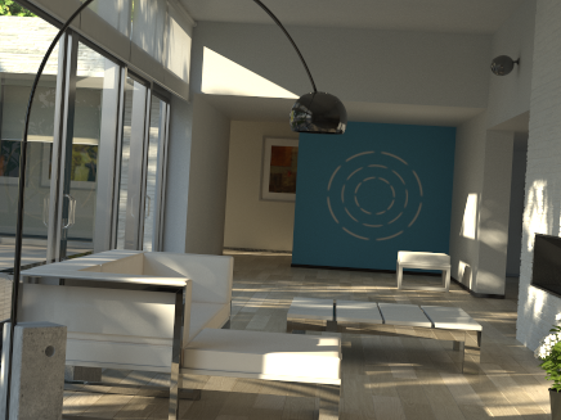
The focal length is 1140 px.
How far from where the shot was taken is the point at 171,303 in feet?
16.2

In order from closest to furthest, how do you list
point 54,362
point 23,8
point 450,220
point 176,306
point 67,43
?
point 54,362 → point 176,306 → point 23,8 → point 67,43 → point 450,220

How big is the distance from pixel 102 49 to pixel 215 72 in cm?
473

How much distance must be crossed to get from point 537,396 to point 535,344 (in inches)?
75.8

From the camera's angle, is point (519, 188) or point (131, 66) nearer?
point (131, 66)

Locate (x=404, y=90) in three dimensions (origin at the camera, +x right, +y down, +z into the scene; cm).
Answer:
(144, -139, 1331)

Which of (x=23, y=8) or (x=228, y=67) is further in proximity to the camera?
(x=228, y=67)

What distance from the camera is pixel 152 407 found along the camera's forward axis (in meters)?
5.45

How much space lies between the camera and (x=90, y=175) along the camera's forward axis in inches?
340

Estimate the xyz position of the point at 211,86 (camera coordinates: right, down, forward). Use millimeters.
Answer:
(-813, -1458, 13420)

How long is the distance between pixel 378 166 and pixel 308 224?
1.34 m

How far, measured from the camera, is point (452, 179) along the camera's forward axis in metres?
16.7

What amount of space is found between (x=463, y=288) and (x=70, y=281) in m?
10.2

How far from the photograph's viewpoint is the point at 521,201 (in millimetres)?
17738

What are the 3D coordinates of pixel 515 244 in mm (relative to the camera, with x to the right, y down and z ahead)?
(3625, 534, 17751)

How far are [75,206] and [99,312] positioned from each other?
11.0 feet

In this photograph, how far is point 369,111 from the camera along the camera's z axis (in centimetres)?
1465

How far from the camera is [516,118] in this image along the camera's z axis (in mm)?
11428

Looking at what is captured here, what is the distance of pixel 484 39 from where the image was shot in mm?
13264

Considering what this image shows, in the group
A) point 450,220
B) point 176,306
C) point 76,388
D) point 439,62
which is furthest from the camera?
point 450,220

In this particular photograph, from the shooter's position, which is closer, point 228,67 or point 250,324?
point 250,324

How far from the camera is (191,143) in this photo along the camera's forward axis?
44.1 feet

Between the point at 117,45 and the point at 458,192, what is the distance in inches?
310
